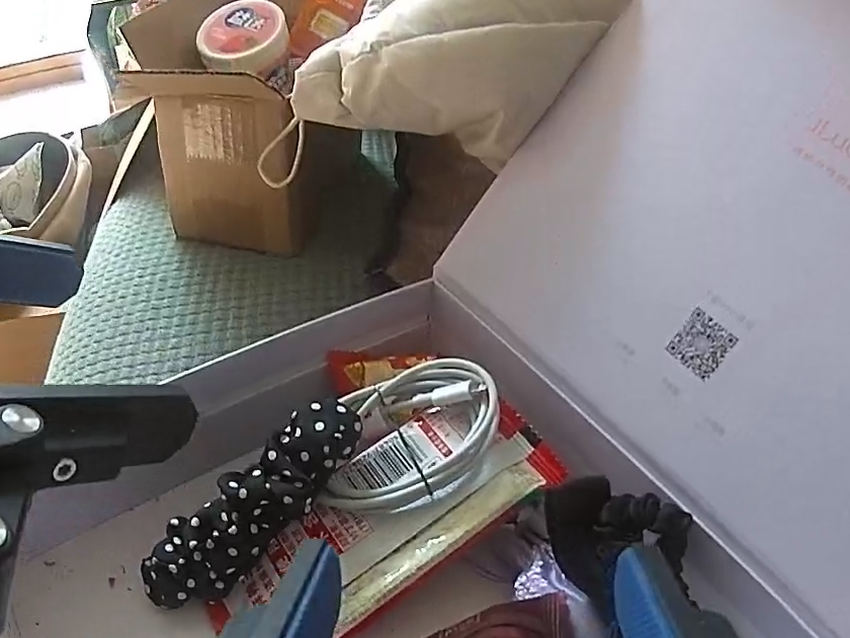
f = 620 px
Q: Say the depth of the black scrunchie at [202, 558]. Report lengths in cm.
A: The camera is 19.3 centimetres from the black scrunchie at [202, 558].
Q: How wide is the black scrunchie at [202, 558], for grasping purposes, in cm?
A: The black scrunchie at [202, 558]: about 2.8 centimetres.
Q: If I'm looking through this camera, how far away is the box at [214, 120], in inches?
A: I'd estimate 11.3 inches.
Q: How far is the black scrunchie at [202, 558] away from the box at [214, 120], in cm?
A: approx 22.5 centimetres
